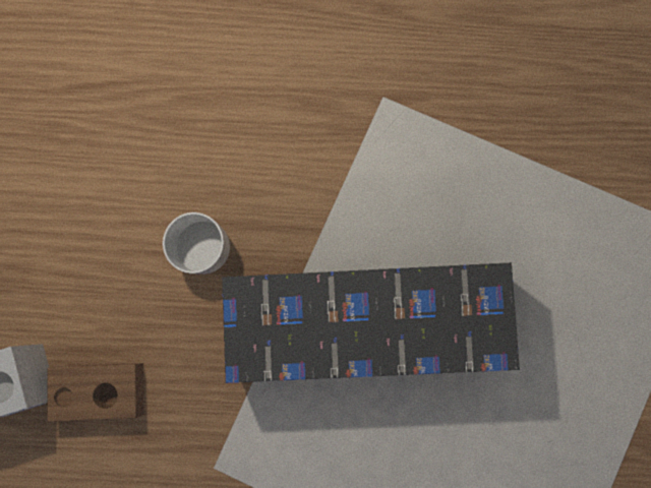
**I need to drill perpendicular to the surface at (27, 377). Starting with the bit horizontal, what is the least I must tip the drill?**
0 degrees

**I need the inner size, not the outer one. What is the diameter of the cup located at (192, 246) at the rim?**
5 centimeters

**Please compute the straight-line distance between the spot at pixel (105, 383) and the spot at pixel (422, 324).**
31 centimeters

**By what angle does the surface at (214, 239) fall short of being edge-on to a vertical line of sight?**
90 degrees

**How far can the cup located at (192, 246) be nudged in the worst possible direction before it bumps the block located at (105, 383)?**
10 centimeters

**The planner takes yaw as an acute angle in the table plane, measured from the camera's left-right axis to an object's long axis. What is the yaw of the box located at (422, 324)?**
3 degrees

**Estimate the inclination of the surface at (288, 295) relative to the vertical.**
90 degrees

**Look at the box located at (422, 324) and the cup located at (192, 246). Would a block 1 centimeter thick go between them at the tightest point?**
yes

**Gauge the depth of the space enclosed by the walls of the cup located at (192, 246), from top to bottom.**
4 centimeters

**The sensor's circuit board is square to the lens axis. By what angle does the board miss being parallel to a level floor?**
6 degrees

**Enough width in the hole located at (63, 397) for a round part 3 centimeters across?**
no

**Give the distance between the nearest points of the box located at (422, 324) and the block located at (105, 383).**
9 centimeters

